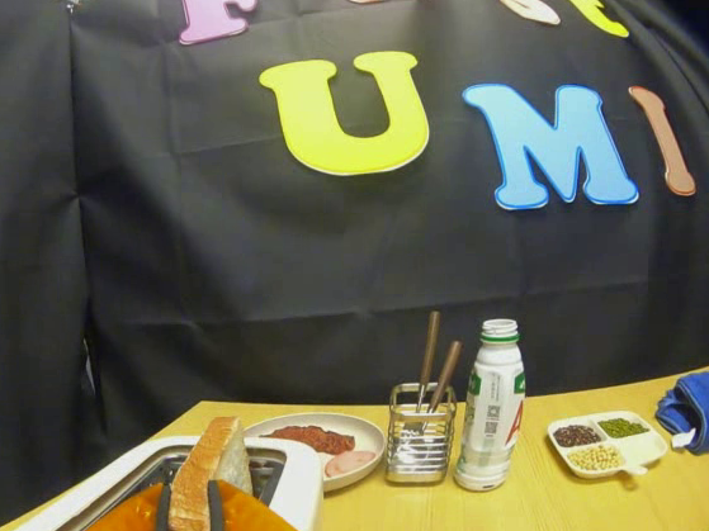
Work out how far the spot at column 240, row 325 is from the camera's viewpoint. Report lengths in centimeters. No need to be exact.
74 cm
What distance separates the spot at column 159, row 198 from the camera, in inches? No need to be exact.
30 in
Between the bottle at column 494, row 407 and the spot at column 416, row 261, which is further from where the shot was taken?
The spot at column 416, row 261
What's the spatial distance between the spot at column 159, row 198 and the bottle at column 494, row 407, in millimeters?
722 mm
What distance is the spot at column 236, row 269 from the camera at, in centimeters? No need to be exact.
75 cm
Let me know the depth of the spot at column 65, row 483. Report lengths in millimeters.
588 mm
